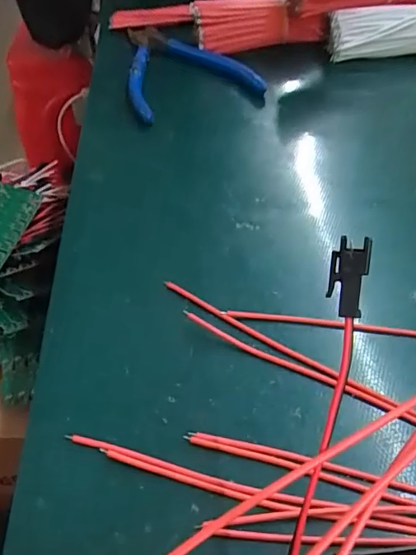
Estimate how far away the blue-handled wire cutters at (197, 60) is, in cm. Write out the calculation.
Edges: (127, 83), (266, 83)
True size ≈ 11.2 cm
Apparent size = 266 − 127 = 139 px
Focal length ≈ 490 px
Distance = focal length × true size ÷ apparent size = 490 × 11.2 ÷ 139 = 39.5 cm
